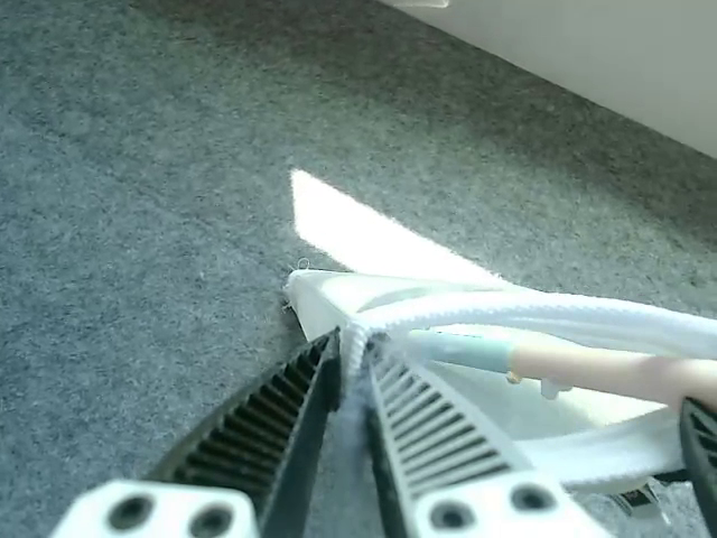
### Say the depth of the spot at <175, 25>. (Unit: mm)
~426 mm

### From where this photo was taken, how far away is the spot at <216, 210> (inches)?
~13.3 in

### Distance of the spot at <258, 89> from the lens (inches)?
~15.8 in

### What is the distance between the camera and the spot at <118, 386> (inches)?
~10.7 in

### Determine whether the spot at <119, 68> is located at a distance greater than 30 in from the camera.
no

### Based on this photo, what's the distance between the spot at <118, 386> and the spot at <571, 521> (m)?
~0.258 m

